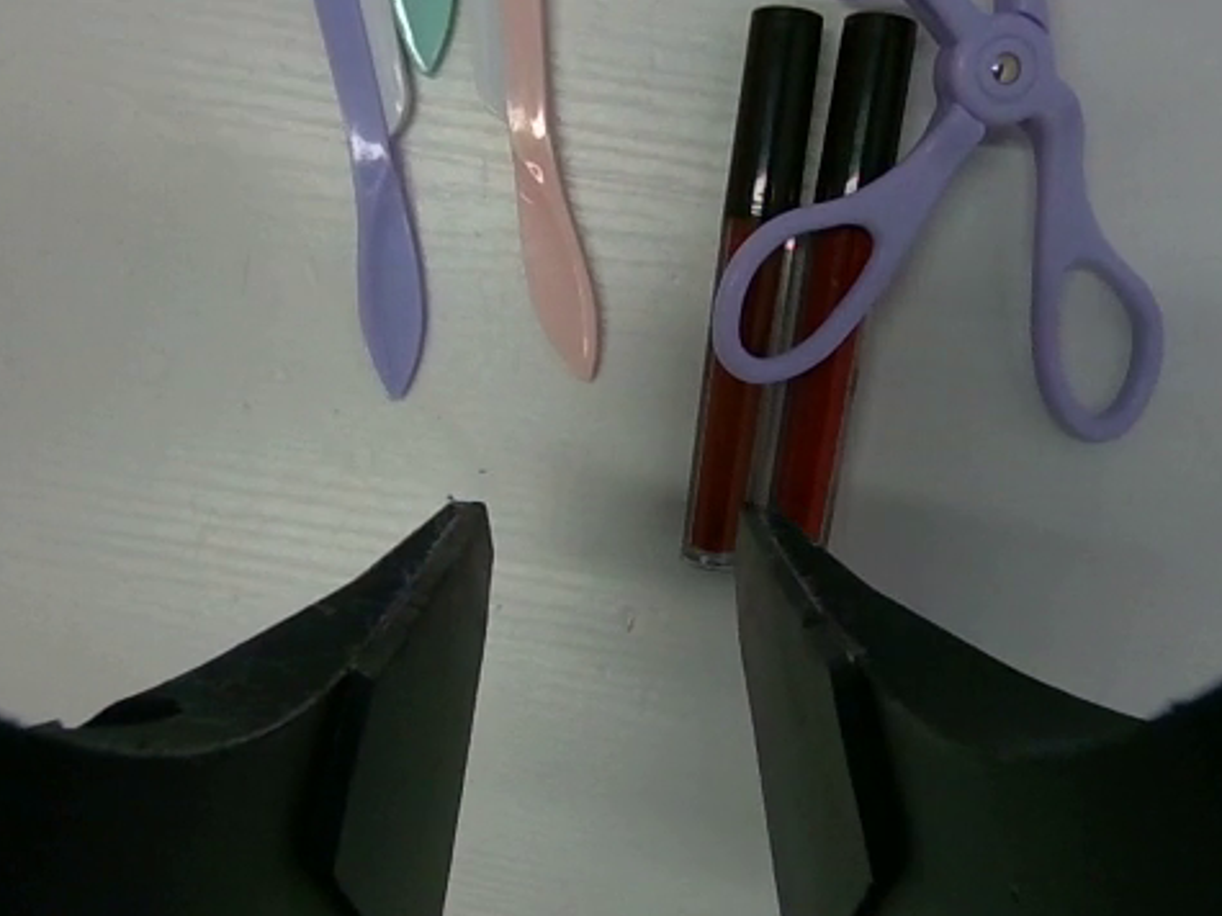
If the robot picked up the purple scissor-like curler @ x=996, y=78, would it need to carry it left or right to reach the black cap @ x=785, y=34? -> left
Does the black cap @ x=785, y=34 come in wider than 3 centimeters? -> No.
